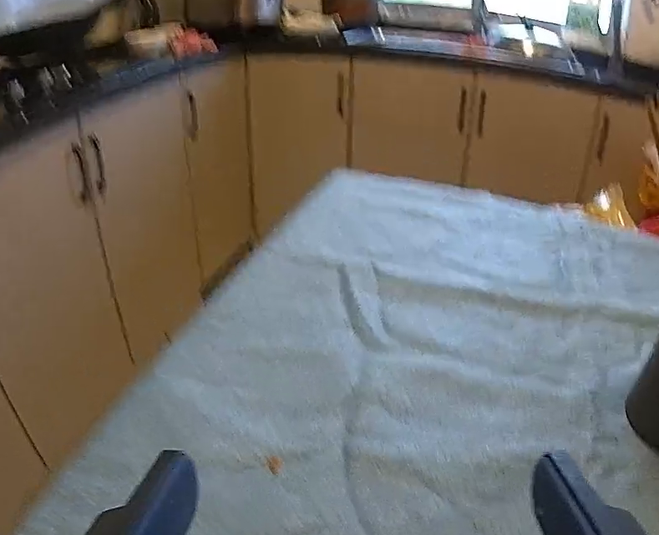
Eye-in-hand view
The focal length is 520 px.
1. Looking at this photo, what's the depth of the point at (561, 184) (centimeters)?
about 144 cm
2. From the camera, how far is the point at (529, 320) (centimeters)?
about 40 cm
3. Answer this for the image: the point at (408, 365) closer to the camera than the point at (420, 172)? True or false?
true
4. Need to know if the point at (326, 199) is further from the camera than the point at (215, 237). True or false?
false
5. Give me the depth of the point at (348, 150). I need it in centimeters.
about 163 cm
